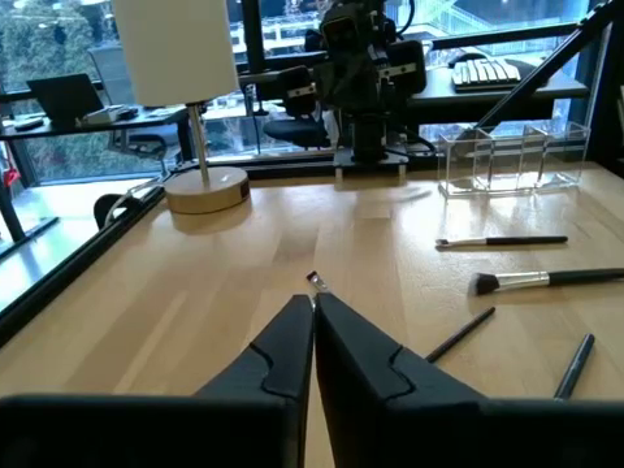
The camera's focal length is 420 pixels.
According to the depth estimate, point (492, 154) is sixty-three centimetres from the camera.
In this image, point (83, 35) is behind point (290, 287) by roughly two hundred sixty-three centimetres.
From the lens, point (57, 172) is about three hundred sixty-five centimetres away.
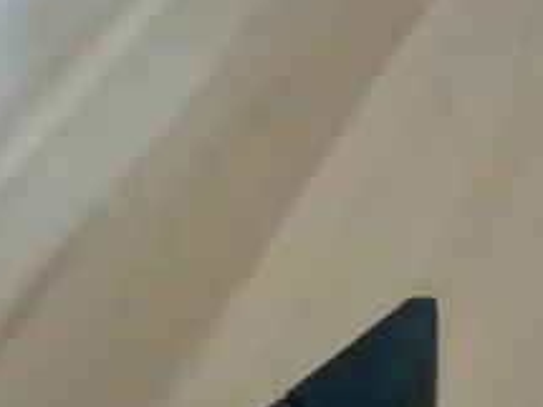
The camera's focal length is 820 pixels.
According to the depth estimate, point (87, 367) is twenty centimetres from the camera.
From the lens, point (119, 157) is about twenty-four centimetres away.
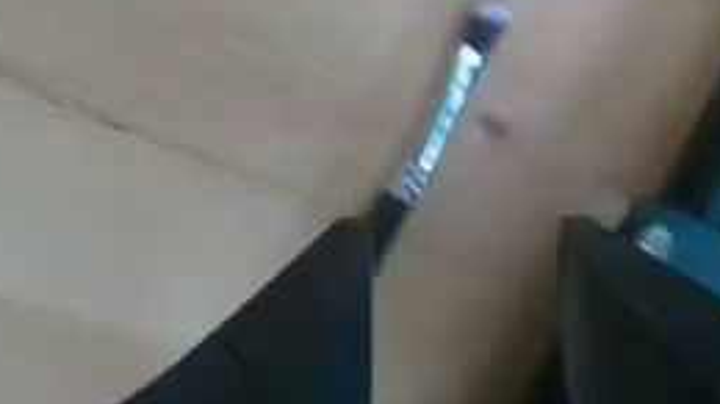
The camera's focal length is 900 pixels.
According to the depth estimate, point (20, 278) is twenty-two centimetres from the camera.
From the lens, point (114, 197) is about twenty-two centimetres away.
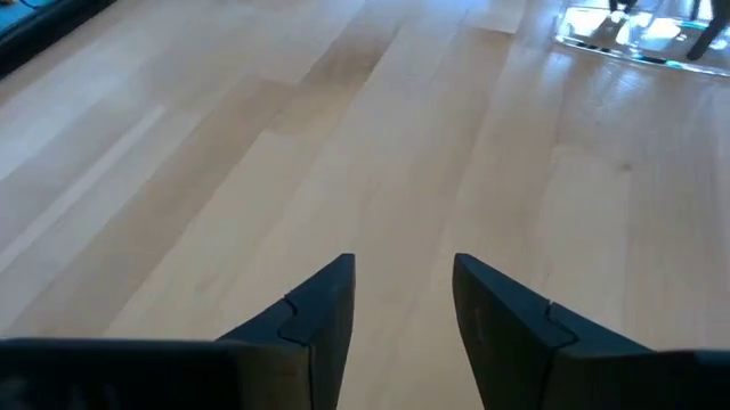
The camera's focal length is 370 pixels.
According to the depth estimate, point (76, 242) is twenty-two centimetres from the camera.
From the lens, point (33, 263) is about twenty-one centimetres away.
